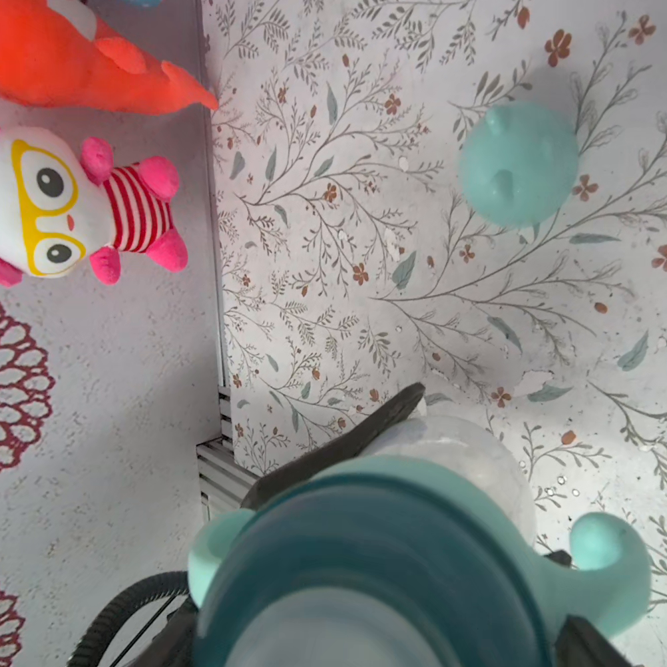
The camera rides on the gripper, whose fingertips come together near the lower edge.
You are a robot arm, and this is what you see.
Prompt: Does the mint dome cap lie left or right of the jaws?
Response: right

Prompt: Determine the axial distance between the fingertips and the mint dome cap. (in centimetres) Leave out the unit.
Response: 22

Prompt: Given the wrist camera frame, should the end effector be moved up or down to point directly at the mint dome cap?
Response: up

